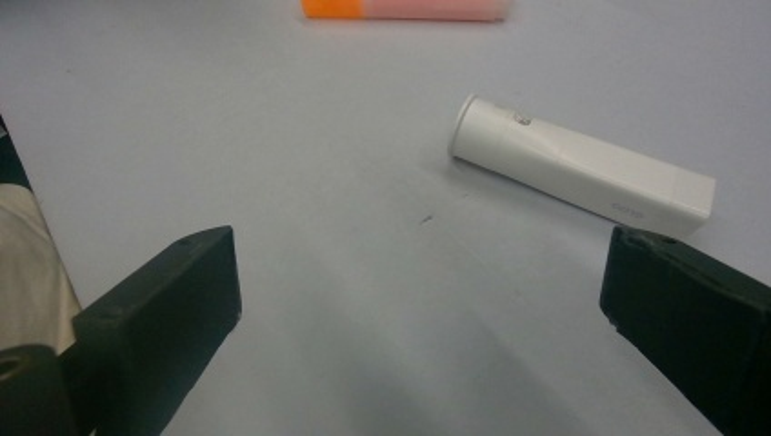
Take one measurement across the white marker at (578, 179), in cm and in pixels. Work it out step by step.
Physical span ≈ 2.4 cm
Endpoints: (571, 202), (593, 138)
Apparent span = √((593 − 571)² + (202 − 138)²) = 68 px
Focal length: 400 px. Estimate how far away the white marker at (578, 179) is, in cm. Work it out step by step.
Depth = focal length × physical span / apparent span = 400 × 2.4 / 68 = 14.1 cm
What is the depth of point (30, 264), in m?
0.156
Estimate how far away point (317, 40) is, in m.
0.220
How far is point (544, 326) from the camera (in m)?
0.129
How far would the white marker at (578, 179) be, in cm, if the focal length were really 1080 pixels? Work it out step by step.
Depth = focal length × physical span / apparent span = 1080 × 2.4 / 68 = 38.1 cm
